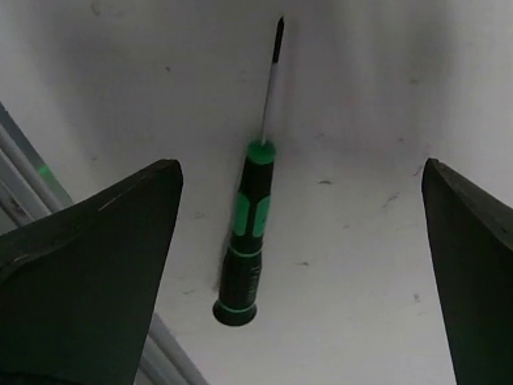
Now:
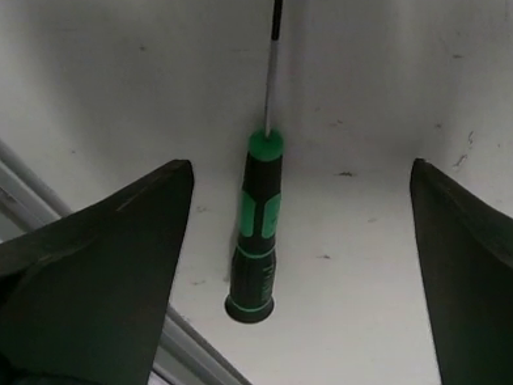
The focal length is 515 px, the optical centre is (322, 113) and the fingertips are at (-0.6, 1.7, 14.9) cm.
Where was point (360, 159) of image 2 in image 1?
[339, 168]
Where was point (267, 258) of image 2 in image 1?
[255, 258]
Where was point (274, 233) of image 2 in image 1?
[262, 234]
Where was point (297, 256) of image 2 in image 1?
[278, 261]
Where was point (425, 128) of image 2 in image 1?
[391, 142]
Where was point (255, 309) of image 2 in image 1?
[241, 310]
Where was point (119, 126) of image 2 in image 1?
[138, 135]
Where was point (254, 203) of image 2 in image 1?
[248, 203]
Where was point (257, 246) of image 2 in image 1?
[247, 245]
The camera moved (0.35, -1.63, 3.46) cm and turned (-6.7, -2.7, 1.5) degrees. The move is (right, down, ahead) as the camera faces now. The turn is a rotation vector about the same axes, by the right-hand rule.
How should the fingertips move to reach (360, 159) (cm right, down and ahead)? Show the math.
Match in image 1: (339, 168)
Lens distortion: small
Without the rotation = (339, 168) rotated by (6.7, 2.7, -1.5) degrees = (364, 107)
Disparity in y = 107 - 159 = -52 px
Pixels from centre = 107 - 113 = -6 px
Depth = (focal length * move down - pixels from centre * move ahead) / disparity = (515 * (-1.63) - (-6) * 3.46) / (-52) = (-839.45 - (-20.76)) / (-52) = -818.69 / (-52) = 15.7 cm
Right of the camera = (x - centre x) * depth / focal length = (360 - 322) * 15.7 / 515 = 1.2 cm
Down from the camera = (y - centre y) * depth / focal length = (159 - 113) * 15.7 / 515 = 1.4 cm
Offset = (right, down, depth) - fingertips = (1.2, 1.4, 15.7) - (-0.6, 1.7, 14.9) = (1.8, -0.3, 0.8) cm
Between the fingers? maybe
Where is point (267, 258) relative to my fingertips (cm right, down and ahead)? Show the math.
Match in image 1: (255, 258)
Lens distortion: small
Without the rotation = (255, 258) rotated by (6.7, 2.7, -1.5) degrees = (284, 196)
Disparity in y = 196 - 258 = -62 px
Pixels from centre = 196 - 113 = 83 px
Depth = (focal length * move down - pixels from centre * move ahead) / disparity = (515 * (-1.63) - 83 * 3.46) / (-62) = (-839.45 - 287.18) / (-62) = -1126.63 / (-62) = 18.2 cm
Right of the camera = (x - centre x) * depth / focal length = (267 - 322) * 18.2 / 515 = -1.9 cm
Down from the camera = (y - centre y) * depth / focal length = (258 - 113) * 18.2 / 515 = 5.1 cm
Offset = (right, down, depth) - fingertips = (-1.9, 5.1, 18.2) - (-0.6, 1.7, 14.9) = (-1.3, 3.4, 3.3) cm
Between the fingers? no
